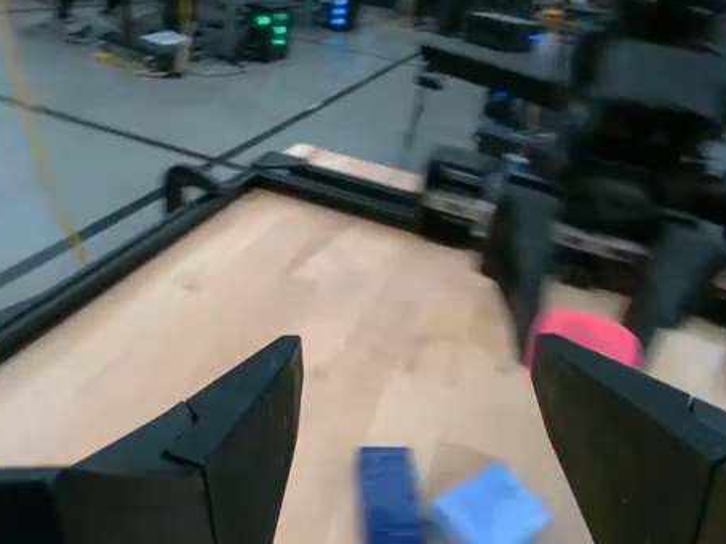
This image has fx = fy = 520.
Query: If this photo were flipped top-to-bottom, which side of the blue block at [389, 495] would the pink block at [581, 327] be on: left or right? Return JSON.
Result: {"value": "right"}
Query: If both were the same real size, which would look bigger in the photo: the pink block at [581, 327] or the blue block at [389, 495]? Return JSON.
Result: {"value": "the pink block"}
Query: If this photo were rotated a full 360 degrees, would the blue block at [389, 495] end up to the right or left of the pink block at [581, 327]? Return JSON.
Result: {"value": "left"}
